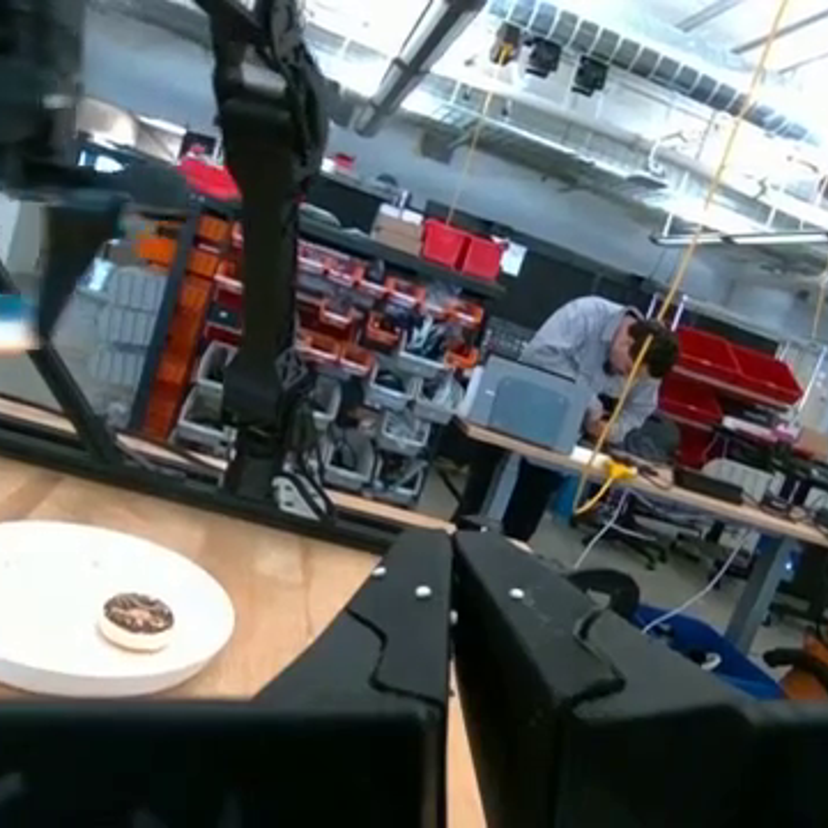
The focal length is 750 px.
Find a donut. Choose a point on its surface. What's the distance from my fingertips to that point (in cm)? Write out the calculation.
Where the fingertips would meet: at (445, 543), depth: about 10.9 cm
Donut: at (136, 619), depth: about 47.1 cm
Ahead = object depth - fingertip depth = 47.1 - 10.9 = 36.2 cm
Right of the fingertips: about -16.1 cm
Down from the fingertips: about 11.0 cm
Distance = sqrt(ahead^2 + right^2 + down^2) = sqrt(36.2^2 + (-16.1)^2 + 11.0^2) = 41.1 cm
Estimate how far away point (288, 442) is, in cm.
75.2
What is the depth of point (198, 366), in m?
2.45
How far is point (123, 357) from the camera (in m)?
2.58
